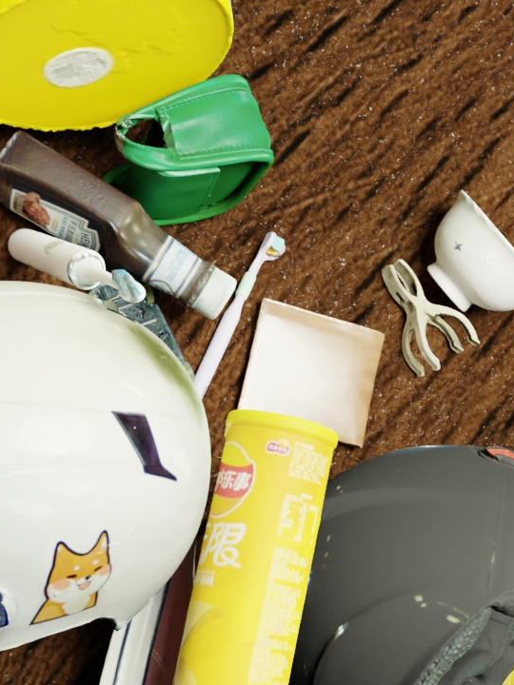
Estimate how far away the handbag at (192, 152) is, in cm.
65.5
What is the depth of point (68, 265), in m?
0.562
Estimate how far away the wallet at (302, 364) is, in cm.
72.4
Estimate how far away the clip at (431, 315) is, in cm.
75.7
